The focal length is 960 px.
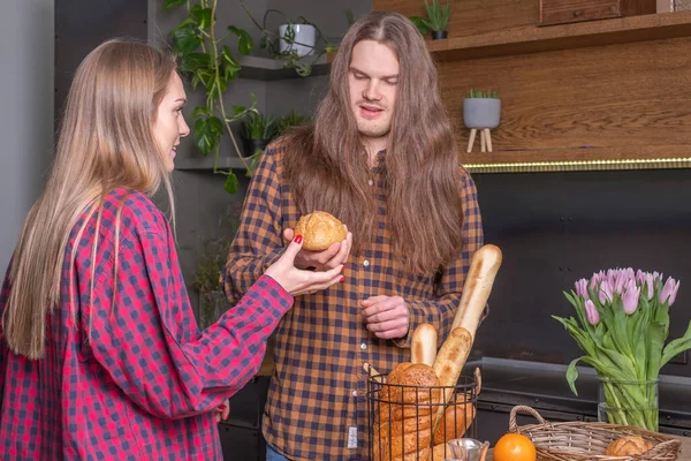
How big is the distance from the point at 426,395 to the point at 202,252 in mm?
2374

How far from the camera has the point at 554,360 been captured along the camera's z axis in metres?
3.08

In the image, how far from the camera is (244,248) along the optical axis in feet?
6.56

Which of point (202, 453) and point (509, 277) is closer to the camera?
point (202, 453)

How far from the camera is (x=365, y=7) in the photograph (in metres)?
3.63

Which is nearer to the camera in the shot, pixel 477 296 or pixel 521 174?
pixel 477 296

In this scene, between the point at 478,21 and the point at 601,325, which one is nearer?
the point at 601,325

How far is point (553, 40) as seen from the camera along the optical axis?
2.84m

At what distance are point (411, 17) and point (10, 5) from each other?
1.47 metres

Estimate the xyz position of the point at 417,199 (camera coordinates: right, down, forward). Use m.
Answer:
(0.15, -0.06, 2.01)

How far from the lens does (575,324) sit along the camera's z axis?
6.75 feet

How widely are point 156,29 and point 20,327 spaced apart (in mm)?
2345

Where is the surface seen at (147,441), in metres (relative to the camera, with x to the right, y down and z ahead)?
(-0.29, 0.31, 1.39)

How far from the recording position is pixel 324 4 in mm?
3764

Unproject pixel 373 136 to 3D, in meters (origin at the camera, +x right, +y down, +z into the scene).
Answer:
(0.06, -0.20, 2.06)

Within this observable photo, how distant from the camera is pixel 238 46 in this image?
356 cm

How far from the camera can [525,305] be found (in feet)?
10.4

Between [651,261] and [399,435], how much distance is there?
1643 mm

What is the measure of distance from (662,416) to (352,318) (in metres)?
0.93

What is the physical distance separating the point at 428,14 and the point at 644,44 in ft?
2.25

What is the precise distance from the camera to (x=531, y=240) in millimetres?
3154

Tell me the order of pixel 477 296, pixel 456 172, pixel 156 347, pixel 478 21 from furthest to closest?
pixel 478 21
pixel 456 172
pixel 477 296
pixel 156 347

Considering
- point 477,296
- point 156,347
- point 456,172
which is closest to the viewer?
point 156,347
